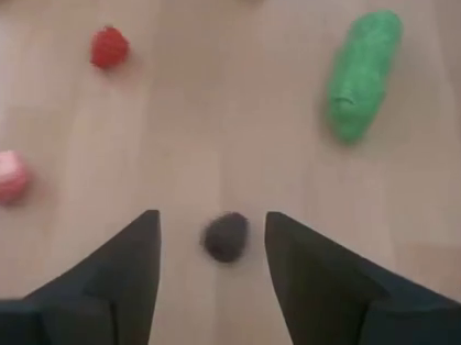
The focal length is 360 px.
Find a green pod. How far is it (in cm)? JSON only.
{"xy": [365, 54], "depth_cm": 20.1}
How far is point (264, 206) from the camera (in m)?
0.202
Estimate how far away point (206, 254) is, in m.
0.195
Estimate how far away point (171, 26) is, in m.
0.249
